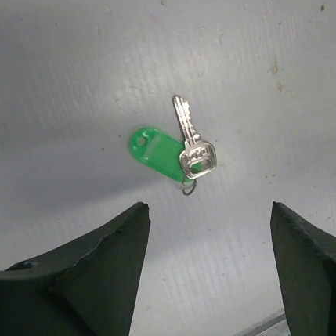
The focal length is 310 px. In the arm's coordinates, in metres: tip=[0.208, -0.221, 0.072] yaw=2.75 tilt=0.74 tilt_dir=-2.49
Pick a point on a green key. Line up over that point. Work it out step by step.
Green key: pixel (173, 151)
Spot straight below the gripper: (177, 178)
Error right in the picture ~ -0.003 m
Error up in the picture ~ 0.018 m
Picture right, in the arm's axes = (cos(yaw), sin(yaw)) = (cos(2.75), sin(2.75)) = (-0.924, 0.382)
Picture up, in the arm's axes = (-sin(yaw), cos(yaw)) = (-0.382, -0.924)
Move = error right * picture right + error up * picture up = -0.003 * (-0.924, 0.382) + 0.018 * (-0.382, -0.924) = (-0.004, -0.018) m
New position = tip + move = (0.208, -0.221) + (-0.004, -0.018) = (0.204, -0.239) m
Distance to move = sqrt((-0.004)**2 + (-0.018)**2) = 0.018 m
Lined up before the move (within 0.02 m)? 0.018 < 0.02, so yes
